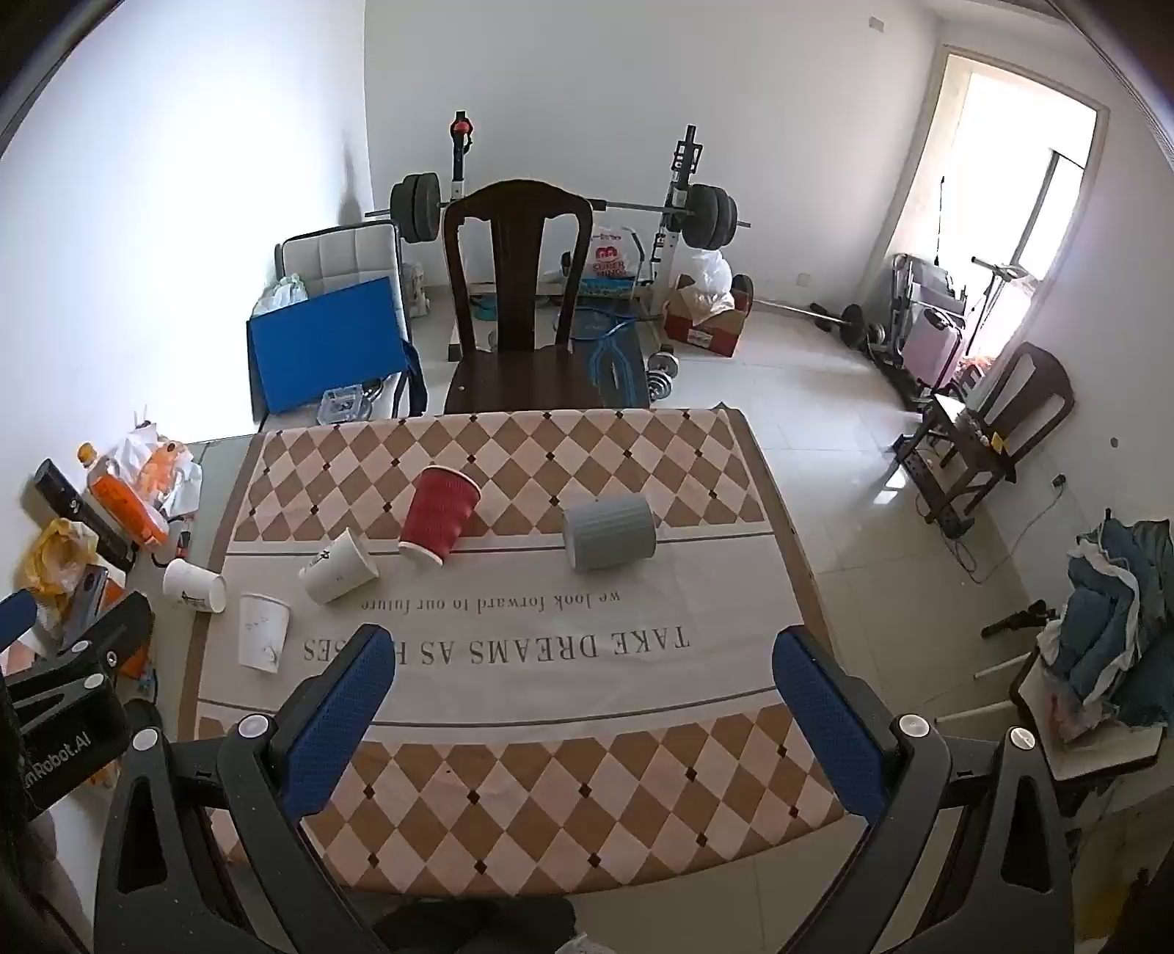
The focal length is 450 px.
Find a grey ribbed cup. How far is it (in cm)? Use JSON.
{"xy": [610, 533], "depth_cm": 53.7}
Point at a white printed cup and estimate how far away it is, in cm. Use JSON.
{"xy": [340, 567], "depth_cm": 49.1}
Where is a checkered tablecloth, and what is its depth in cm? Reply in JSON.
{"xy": [573, 793], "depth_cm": 42.0}
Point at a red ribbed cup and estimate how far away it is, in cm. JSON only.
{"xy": [439, 514], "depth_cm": 54.2}
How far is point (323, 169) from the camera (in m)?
1.183
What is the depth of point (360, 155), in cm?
148.4
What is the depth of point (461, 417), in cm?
73.0
